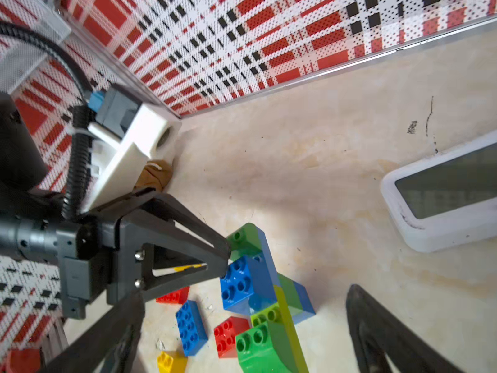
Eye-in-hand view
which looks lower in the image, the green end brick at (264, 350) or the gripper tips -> The green end brick at (264, 350) is lower in the image.
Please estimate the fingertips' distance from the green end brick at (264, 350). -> The fingertips are 7.5cm from the green end brick at (264, 350).
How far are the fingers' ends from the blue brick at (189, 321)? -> Close to 28.6cm.
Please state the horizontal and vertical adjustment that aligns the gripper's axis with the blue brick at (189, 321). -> To line the gripper up with the blue brick at (189, 321) in its own frame, it should move 8.1cm left and 23.7cm down.
